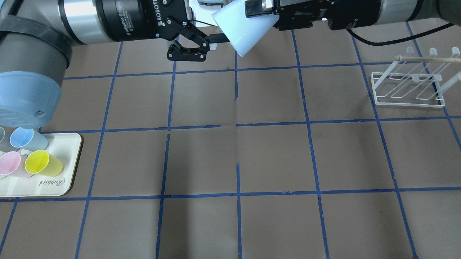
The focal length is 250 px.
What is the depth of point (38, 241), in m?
0.763
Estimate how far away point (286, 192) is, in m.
0.777
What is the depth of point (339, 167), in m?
0.802
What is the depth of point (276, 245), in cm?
71.8
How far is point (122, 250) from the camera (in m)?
0.738
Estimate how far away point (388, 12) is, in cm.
33.6
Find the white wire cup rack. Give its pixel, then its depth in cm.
(422, 85), 89.0 cm
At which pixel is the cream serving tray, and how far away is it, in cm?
(66, 147), 87.9 cm
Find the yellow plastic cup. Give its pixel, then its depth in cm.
(41, 162), 82.7 cm
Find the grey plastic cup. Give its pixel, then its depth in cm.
(6, 145), 83.6 cm
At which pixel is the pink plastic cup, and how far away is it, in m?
(10, 161), 0.821 m
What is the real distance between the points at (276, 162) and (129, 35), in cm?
60.8
